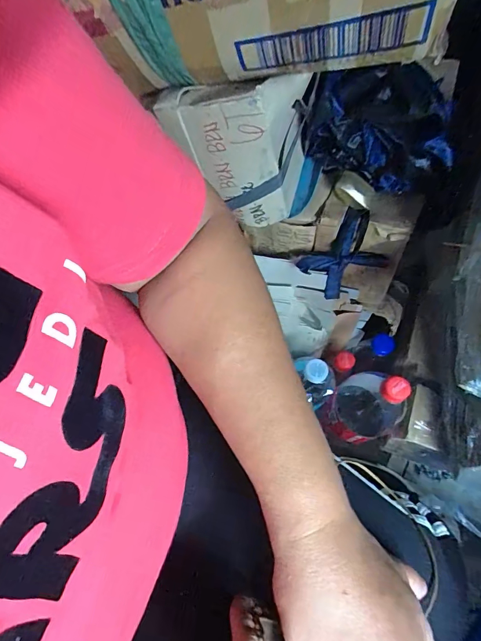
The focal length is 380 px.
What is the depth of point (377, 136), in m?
0.40
